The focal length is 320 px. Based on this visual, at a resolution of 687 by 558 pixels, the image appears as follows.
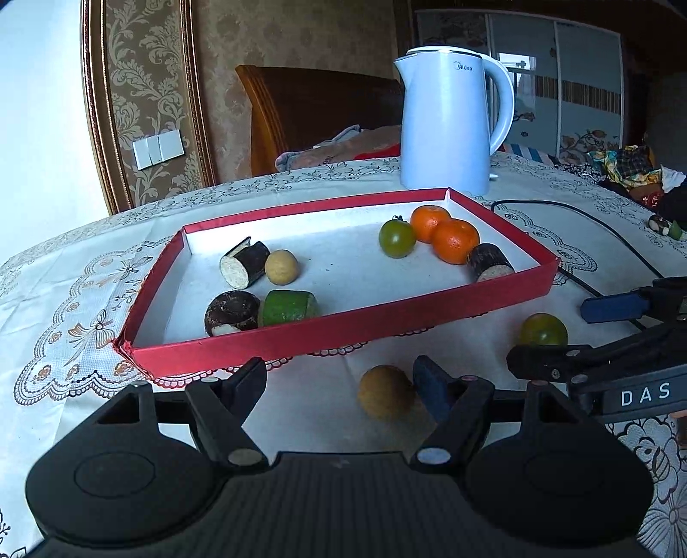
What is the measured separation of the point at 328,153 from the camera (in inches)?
45.56

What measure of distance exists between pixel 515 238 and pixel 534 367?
160mm

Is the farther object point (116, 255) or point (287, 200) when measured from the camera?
point (287, 200)

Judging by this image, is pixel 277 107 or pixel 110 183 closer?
pixel 110 183

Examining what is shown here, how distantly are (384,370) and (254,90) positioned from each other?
1255 mm

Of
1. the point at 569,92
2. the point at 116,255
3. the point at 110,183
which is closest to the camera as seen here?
the point at 116,255

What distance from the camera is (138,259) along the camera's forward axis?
1.142ft

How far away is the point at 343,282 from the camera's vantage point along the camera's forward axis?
0.877 ft

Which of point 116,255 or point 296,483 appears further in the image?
point 116,255

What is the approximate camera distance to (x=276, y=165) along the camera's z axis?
1.156 meters

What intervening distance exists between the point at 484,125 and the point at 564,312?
342 mm

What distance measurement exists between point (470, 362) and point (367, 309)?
7.3 cm

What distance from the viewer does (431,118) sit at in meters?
0.411

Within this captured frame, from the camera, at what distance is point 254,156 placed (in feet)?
3.954

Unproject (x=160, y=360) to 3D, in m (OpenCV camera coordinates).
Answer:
(-0.109, 0.045, 0.170)

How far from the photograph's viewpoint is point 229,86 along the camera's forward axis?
1.038 meters

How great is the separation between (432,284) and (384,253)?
0.064m

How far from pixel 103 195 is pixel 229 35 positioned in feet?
2.644

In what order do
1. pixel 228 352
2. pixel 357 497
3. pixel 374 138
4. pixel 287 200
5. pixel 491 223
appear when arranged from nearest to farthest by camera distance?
1. pixel 357 497
2. pixel 228 352
3. pixel 491 223
4. pixel 287 200
5. pixel 374 138

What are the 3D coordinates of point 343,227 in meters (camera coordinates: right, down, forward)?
(0.004, -0.064, 0.354)

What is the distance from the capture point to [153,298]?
23.0 cm

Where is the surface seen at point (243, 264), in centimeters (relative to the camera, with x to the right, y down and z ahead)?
(-7.7, -1.7, 25.1)

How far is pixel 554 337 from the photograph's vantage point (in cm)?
16.0
